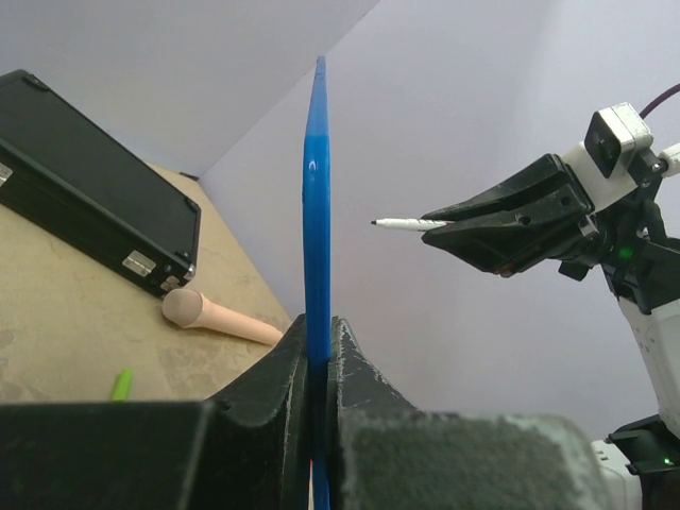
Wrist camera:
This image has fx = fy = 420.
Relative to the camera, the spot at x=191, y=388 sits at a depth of 47.6 centimeters.
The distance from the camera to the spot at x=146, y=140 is 79.5 centimeters.
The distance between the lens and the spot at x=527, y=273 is 76.6 centimeters.
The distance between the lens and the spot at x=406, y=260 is 83.5 centimeters.
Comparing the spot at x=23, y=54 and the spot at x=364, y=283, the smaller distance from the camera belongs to the spot at x=23, y=54.
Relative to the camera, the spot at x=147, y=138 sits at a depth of 79.3 centimeters.
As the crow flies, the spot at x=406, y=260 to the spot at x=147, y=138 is 55.9 centimeters.
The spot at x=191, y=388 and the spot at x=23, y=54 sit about 50.2 centimeters from each other.
